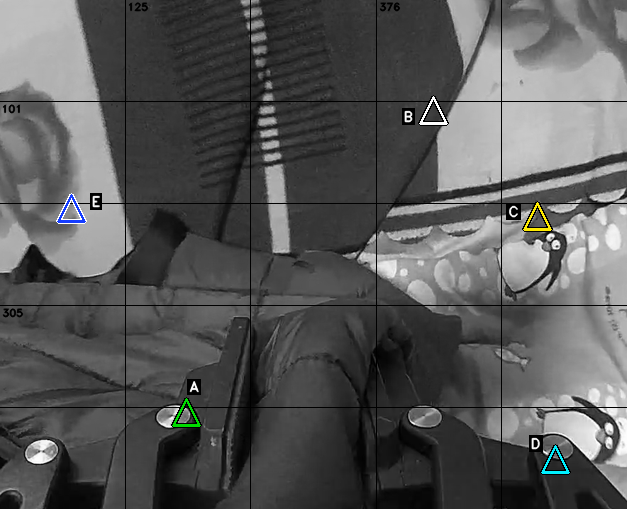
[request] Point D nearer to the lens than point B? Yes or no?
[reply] Yes.
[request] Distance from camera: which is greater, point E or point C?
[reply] point E
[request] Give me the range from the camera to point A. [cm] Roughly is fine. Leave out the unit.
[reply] 8
